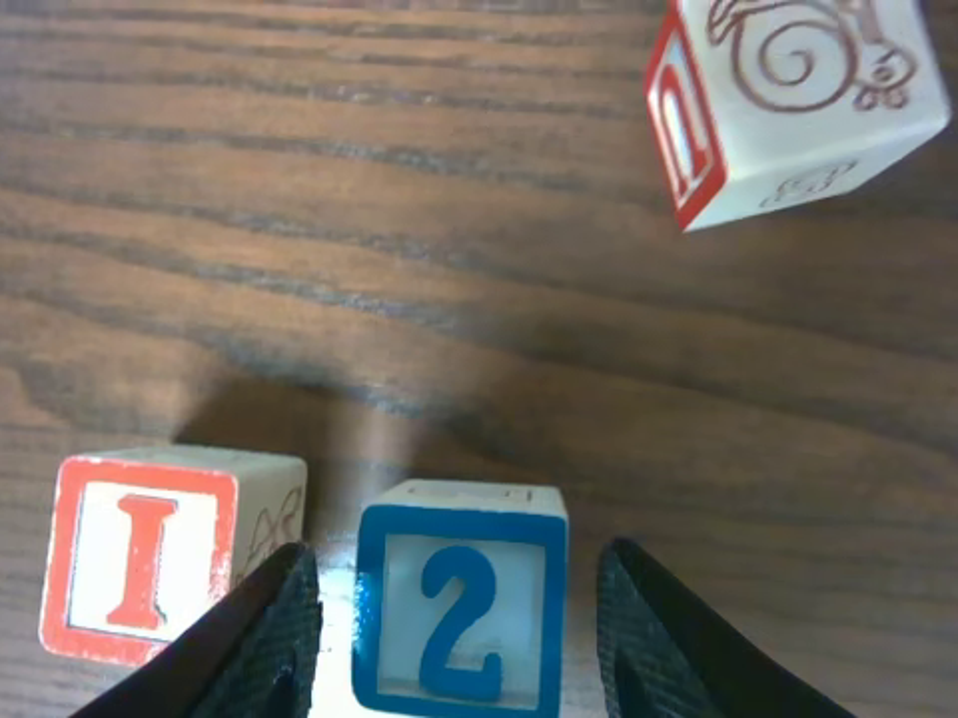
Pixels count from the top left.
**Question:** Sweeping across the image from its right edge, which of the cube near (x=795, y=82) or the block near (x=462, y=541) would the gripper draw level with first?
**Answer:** the cube

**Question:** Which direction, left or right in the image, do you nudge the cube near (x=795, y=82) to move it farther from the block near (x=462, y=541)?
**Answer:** right

